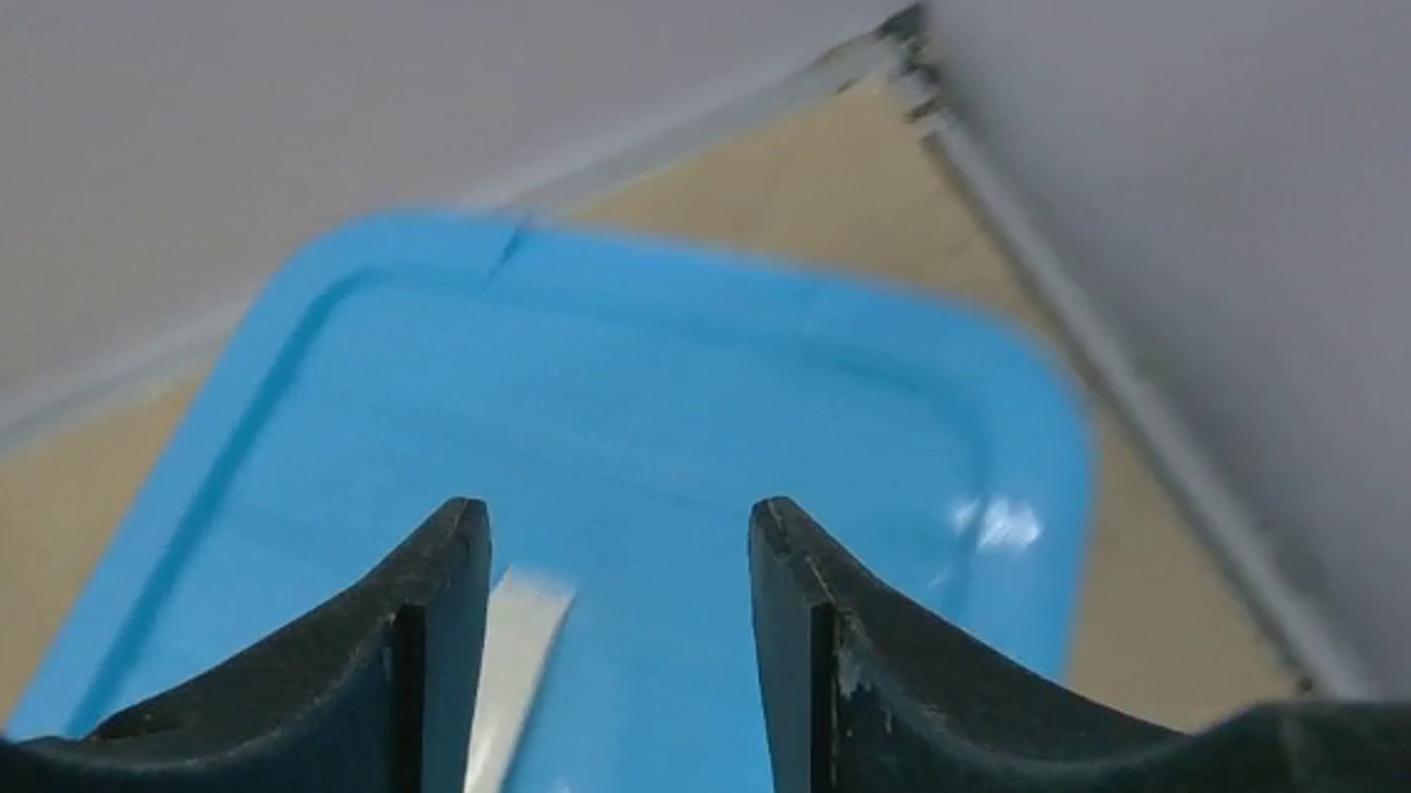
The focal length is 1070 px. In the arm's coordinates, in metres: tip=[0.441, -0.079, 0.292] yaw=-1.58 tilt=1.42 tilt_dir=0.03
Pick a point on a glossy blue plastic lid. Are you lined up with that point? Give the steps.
Glossy blue plastic lid: at (621, 384)
Where the gripper would land if lowered vertically: (738, 692)
Error right in the image ≈ -0.025 m
Error up in the image ≈ 0.080 m
Image right, in the arm's axes = (cos(yaw), sin(yaw)) = (cos(-1.58), sin(-1.58)) = (-0.009, -1.000)
Image up, in the arm's axes = (-sin(yaw), cos(yaw)) = (1.000, -0.009)
Move = error right · image right + error up · image up = -0.025 · (-0.009, -1.000) + 0.080 · (1.000, -0.009) = (0.080, 0.024) m
New position = tip + move = (0.441, -0.079) + (0.080, 0.024) = (0.521, -0.055) m
Distance to move = √(0.080² + 0.024²) = 0.084 m
Lined up (within 0.02 m)? 0.084 ≥ 0.02, so no
